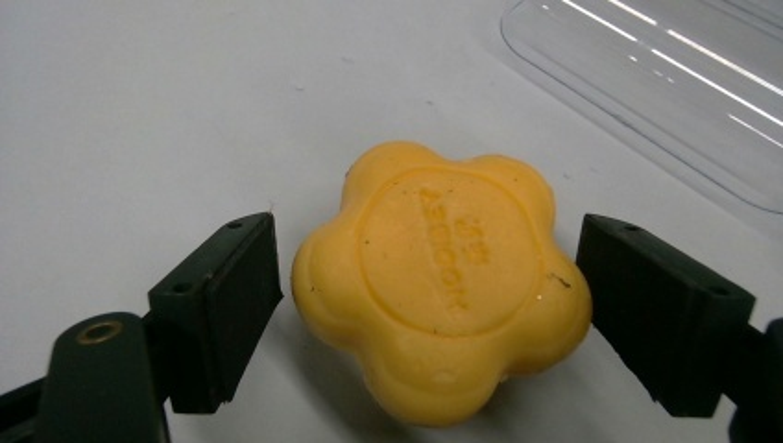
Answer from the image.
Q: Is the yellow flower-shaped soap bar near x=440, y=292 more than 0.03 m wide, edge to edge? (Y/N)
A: Y
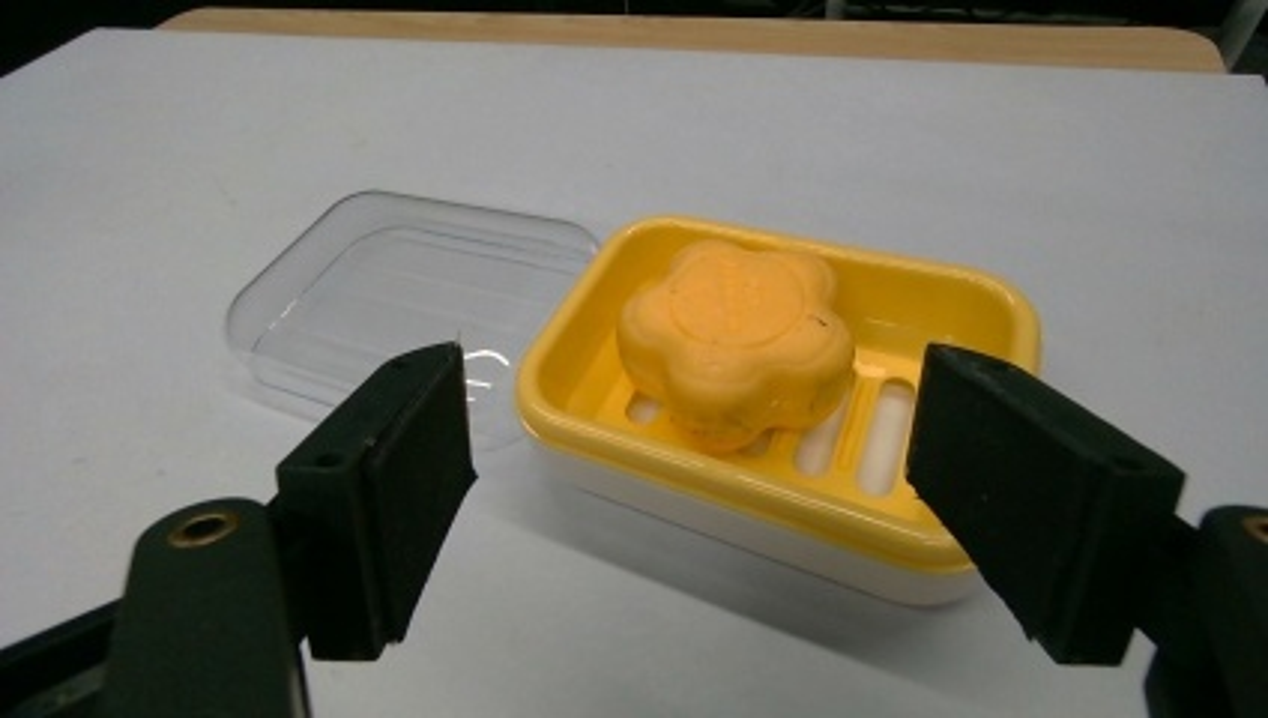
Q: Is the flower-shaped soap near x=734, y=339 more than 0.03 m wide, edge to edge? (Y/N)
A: Y
